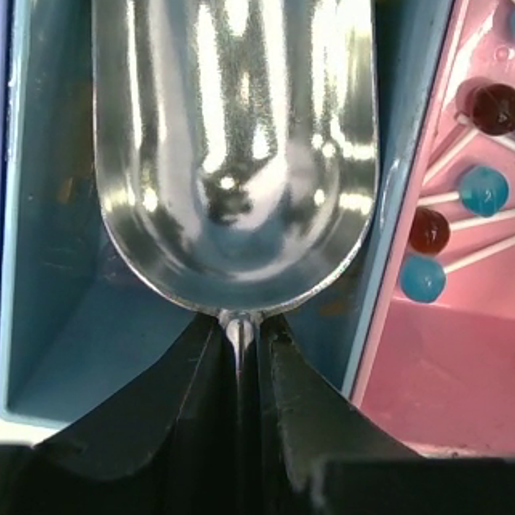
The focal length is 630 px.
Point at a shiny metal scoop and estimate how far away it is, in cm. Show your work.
Position in the image: (238, 124)
Opposite edges: (96, 78), (373, 75)
Span in pixels = sqrt((373 - 96)**2 + (78 - 75)**2) = 277 px
Actual span ~ 5.5 cm
Distance from the camera = focal length * actual span / span in pixels = 630 * 5.5 / 277 = 12.5 cm
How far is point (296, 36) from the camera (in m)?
0.123
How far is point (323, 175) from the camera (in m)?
0.125
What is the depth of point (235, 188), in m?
0.125
